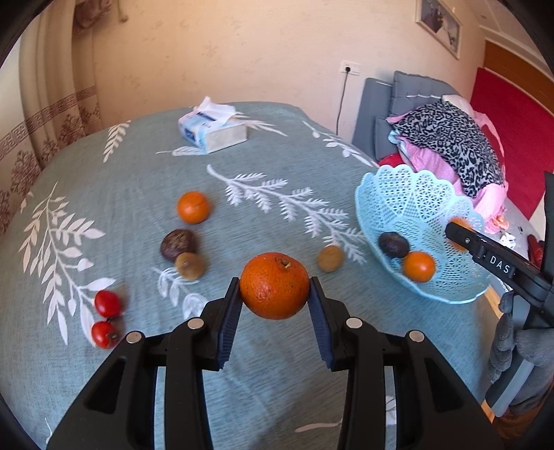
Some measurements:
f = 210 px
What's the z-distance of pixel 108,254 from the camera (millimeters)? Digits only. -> 198
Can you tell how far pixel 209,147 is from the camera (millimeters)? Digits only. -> 350
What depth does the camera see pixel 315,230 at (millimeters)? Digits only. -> 258
